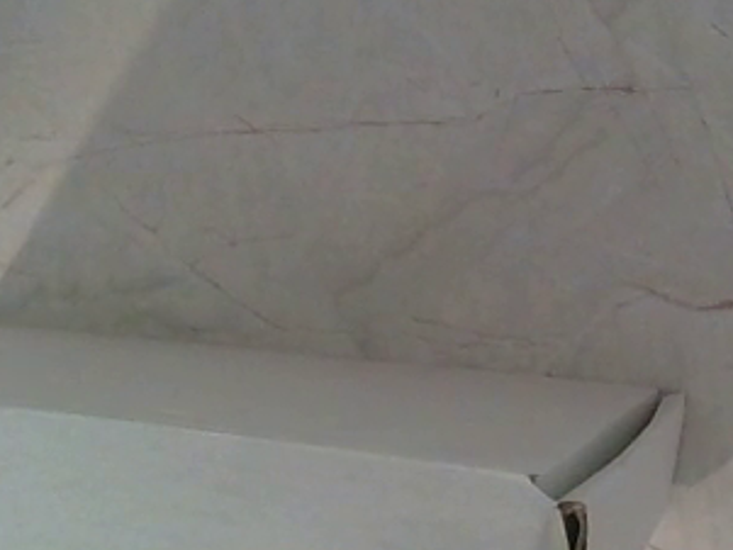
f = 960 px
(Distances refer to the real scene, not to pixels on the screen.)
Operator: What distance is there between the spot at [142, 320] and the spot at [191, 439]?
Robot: The distance is about 145 mm.
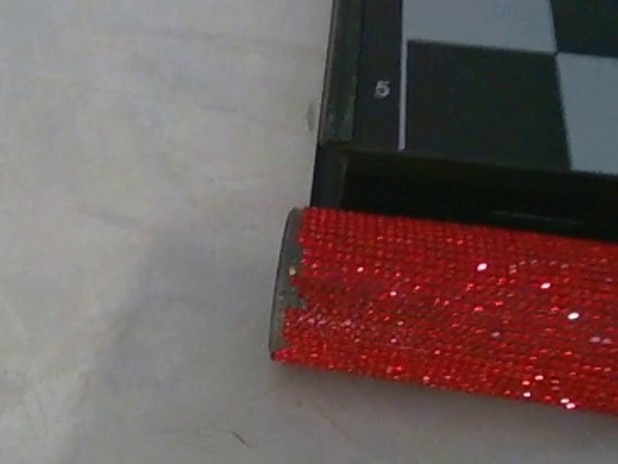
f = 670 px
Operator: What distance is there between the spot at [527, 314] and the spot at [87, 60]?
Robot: The distance is about 168 mm.
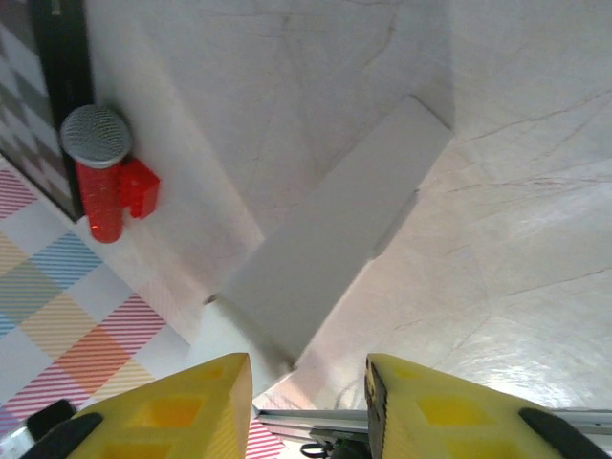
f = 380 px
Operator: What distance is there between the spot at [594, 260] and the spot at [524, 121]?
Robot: The distance is about 74 mm.
